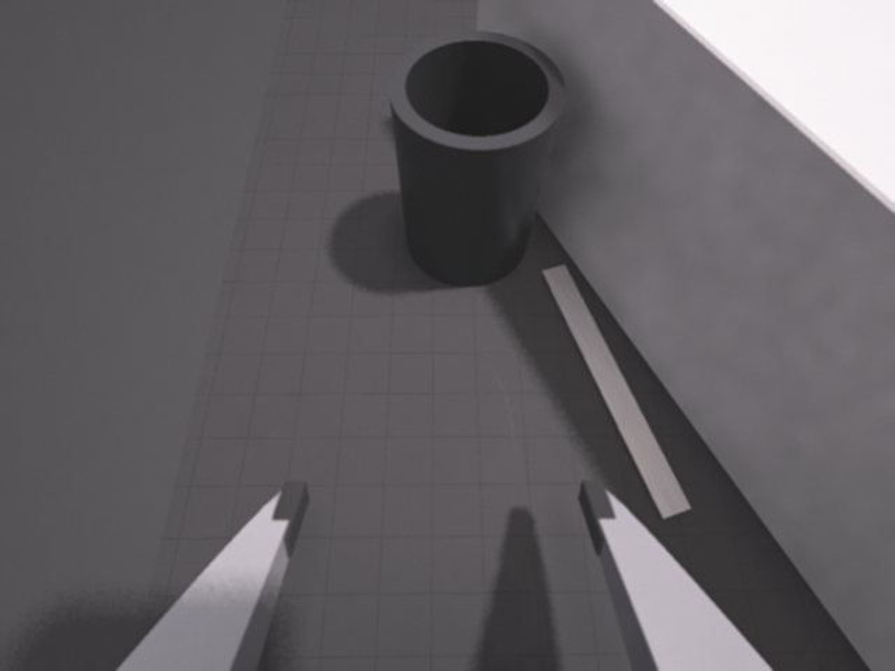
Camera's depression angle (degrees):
64
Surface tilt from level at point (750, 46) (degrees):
0
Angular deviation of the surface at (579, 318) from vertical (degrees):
90
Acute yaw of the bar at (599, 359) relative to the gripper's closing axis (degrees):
72
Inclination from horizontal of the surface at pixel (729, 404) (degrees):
90
